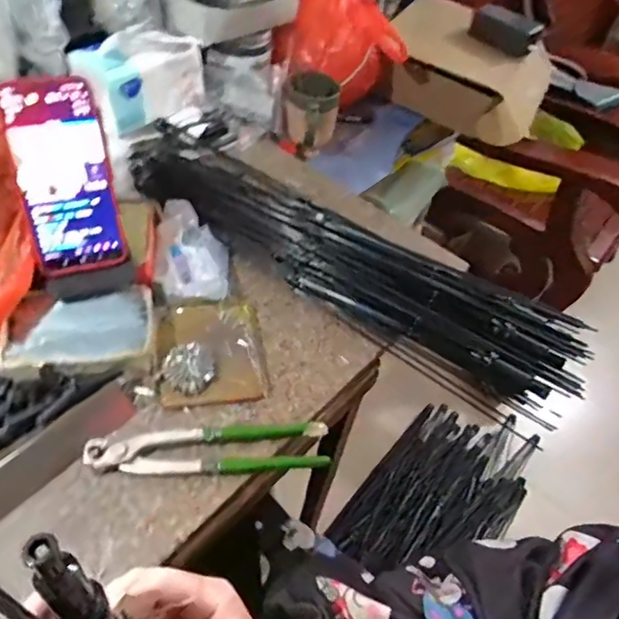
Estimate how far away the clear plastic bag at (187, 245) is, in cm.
59.8
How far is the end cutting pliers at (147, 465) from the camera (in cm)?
46.7
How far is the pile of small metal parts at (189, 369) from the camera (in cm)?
52.1
